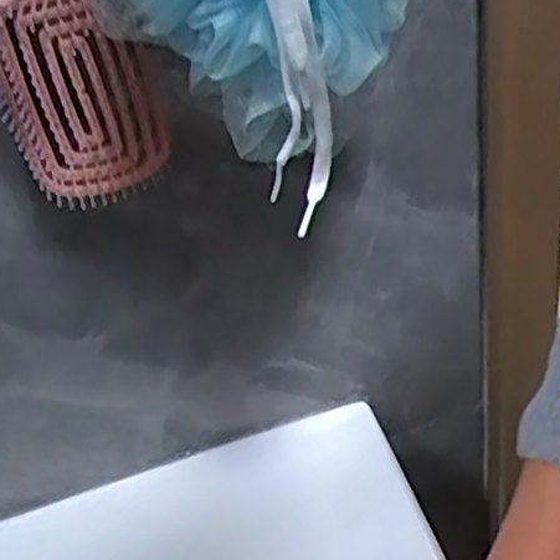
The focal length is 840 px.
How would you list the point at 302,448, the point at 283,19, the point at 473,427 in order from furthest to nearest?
the point at 473,427, the point at 302,448, the point at 283,19

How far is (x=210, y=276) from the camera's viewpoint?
0.561 metres

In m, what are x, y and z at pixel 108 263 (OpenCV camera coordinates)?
(-0.105, -0.010, 0.528)

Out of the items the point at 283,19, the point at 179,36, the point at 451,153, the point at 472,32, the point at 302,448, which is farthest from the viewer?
the point at 302,448

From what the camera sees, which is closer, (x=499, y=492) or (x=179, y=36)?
(x=179, y=36)

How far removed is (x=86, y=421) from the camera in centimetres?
61.3

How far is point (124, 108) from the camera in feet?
1.525

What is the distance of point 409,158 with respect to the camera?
0.560 metres

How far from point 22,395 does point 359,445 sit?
248 millimetres

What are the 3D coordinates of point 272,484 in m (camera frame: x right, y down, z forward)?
(-0.005, 0.153, 0.638)

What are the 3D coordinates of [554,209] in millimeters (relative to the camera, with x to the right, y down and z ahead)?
(206, -53, 614)

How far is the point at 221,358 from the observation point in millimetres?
612

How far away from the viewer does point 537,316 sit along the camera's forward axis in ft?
2.200

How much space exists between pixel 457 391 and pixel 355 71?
0.423 metres

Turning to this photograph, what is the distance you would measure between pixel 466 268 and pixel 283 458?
20.1 centimetres

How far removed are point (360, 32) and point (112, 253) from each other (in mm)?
234

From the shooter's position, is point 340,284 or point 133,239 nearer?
point 133,239

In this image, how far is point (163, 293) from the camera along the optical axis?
0.557 metres

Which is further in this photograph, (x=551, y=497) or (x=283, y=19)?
(x=551, y=497)

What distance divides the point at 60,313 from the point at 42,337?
0.072 feet

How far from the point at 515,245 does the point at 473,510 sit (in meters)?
0.311

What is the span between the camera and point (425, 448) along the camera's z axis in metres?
0.743

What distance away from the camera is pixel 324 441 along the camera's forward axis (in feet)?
2.152
